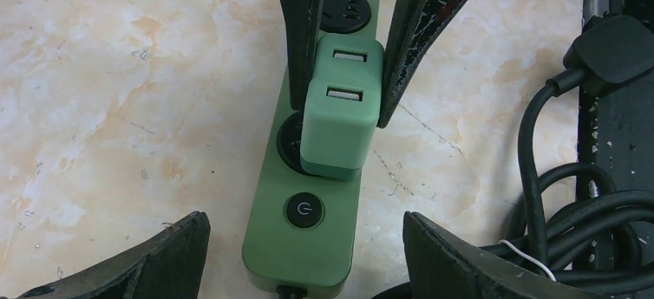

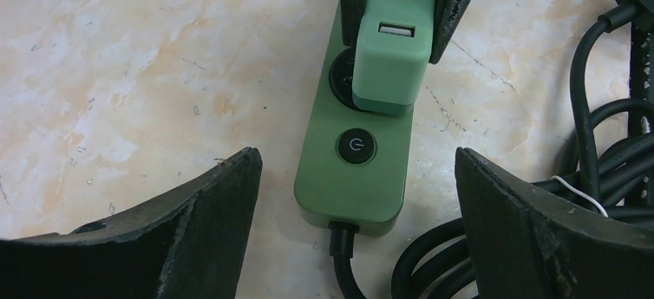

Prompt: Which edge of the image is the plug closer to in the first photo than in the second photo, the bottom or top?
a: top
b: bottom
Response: b

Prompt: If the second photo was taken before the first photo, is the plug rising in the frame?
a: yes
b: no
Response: b

